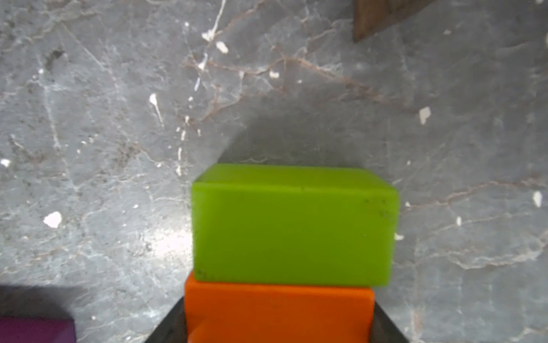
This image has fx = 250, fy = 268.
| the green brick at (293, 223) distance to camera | 72 millimetres |
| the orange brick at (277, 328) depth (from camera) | 78 millimetres |
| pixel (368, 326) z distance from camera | 79 millimetres |
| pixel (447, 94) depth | 92 millimetres |
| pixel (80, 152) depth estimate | 100 millimetres |
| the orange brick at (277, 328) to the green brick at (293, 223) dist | 32 millimetres |
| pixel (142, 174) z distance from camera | 102 millimetres |
